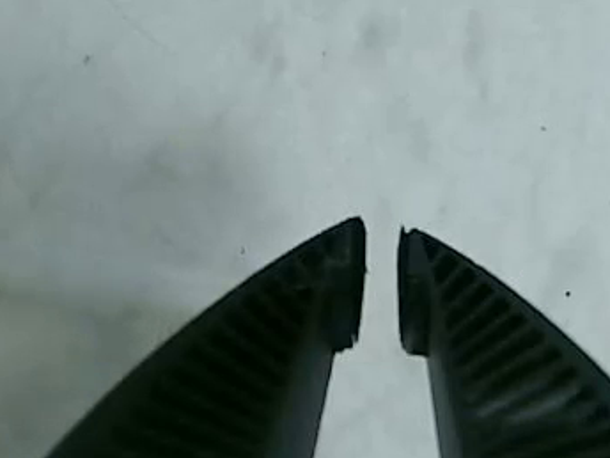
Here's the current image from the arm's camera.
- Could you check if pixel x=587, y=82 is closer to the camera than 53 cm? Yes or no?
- yes
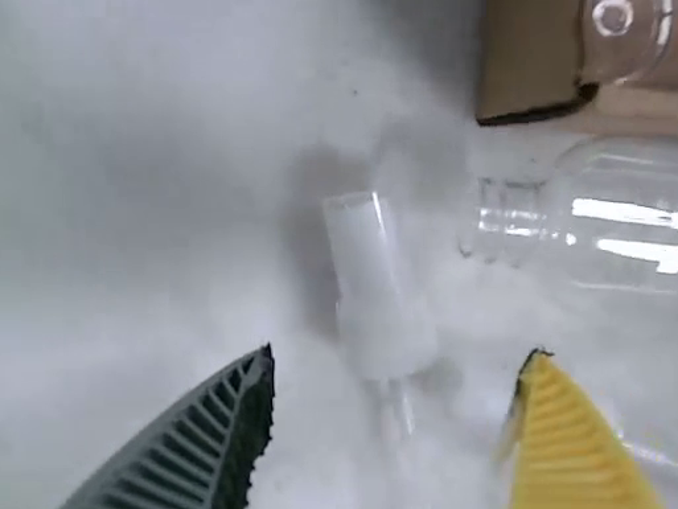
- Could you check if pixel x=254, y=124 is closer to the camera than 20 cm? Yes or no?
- yes
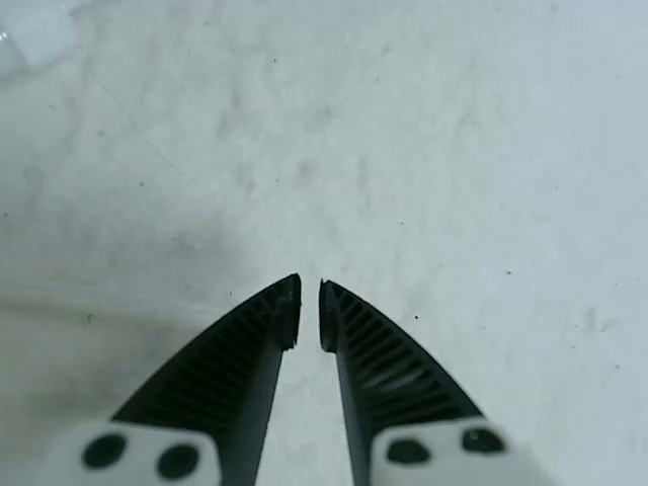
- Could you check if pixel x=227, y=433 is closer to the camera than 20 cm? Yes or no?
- yes
